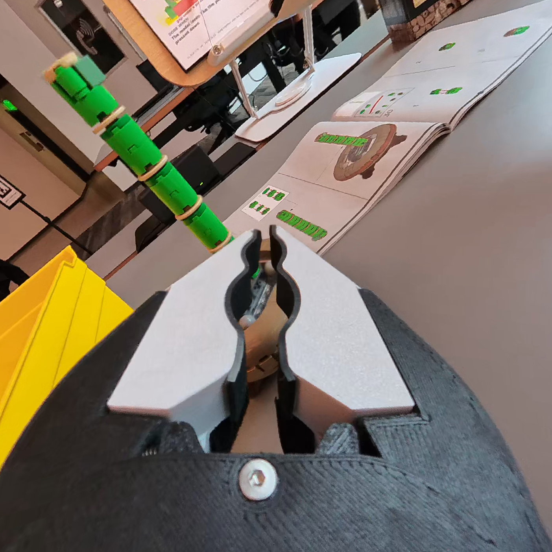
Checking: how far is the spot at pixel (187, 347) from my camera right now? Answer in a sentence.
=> In this image, the depth of the spot at pixel (187, 347) is roughly 3.1 inches.
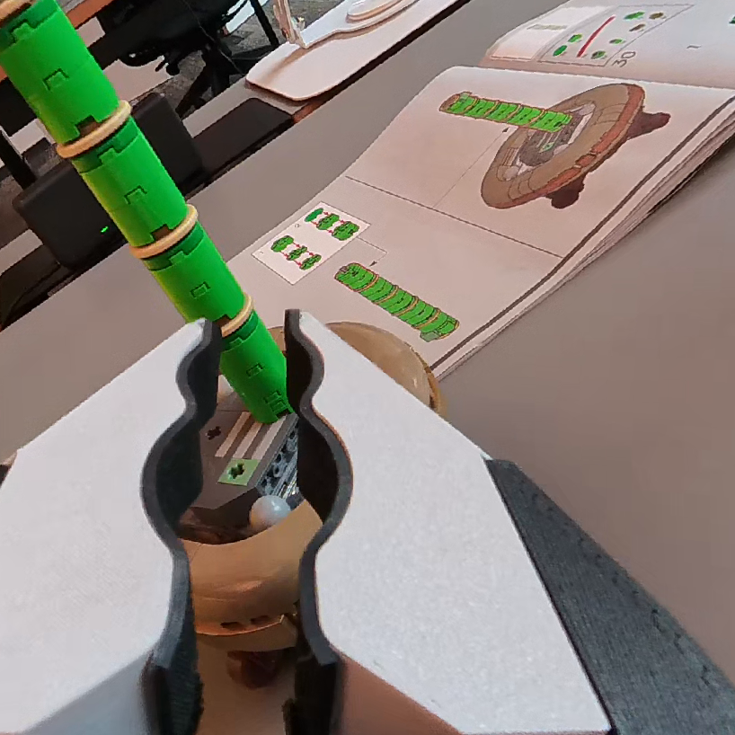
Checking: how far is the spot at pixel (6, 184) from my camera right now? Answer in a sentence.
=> In this image, the depth of the spot at pixel (6, 184) is roughly 160.5 inches.
